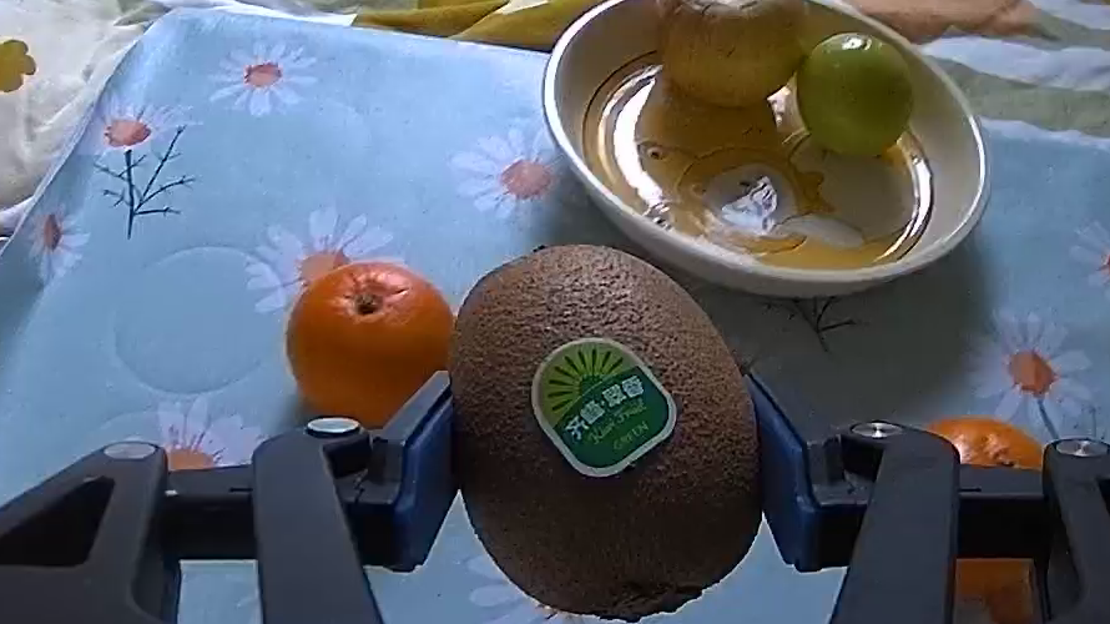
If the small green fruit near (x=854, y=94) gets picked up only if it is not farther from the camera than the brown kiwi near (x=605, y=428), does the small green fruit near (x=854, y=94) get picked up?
No.
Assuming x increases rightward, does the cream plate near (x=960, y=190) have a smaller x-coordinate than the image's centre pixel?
No.
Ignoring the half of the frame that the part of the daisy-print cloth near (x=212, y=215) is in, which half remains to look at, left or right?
Right.
